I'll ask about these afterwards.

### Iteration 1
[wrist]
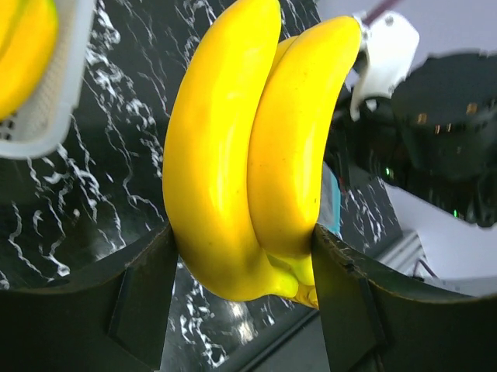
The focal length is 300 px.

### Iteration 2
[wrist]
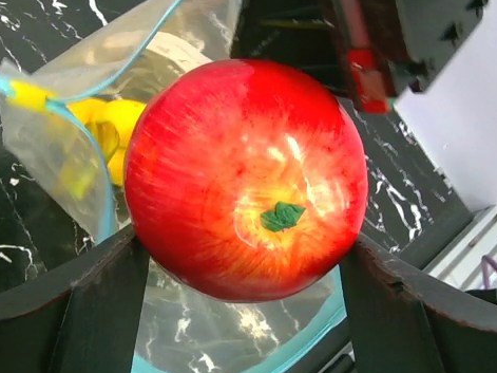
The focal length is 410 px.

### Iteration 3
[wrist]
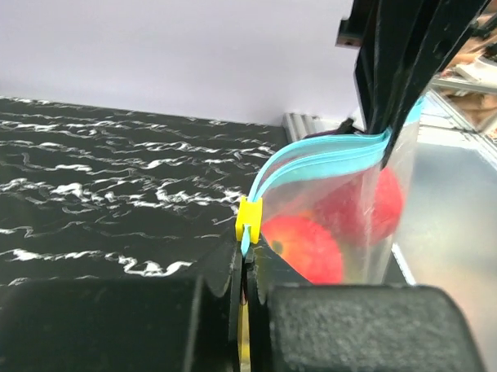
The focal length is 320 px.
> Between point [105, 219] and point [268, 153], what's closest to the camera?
point [105, 219]
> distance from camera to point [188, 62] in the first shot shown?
~50.8 cm
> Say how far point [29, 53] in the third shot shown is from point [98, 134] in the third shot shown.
~25.3 cm
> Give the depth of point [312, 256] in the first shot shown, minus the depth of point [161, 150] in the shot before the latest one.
3.2 cm
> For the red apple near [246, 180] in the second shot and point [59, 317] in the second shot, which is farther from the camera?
the red apple near [246, 180] in the second shot
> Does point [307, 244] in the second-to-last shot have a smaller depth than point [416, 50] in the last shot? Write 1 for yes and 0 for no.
1
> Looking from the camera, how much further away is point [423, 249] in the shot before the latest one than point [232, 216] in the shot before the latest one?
~42.6 cm
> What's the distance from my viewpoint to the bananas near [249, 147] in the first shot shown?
~13.3 cm
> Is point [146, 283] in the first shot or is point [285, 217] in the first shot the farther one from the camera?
point [285, 217] in the first shot
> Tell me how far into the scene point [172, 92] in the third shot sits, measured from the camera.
~73.1 cm
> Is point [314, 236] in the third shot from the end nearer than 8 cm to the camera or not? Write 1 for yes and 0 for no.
0
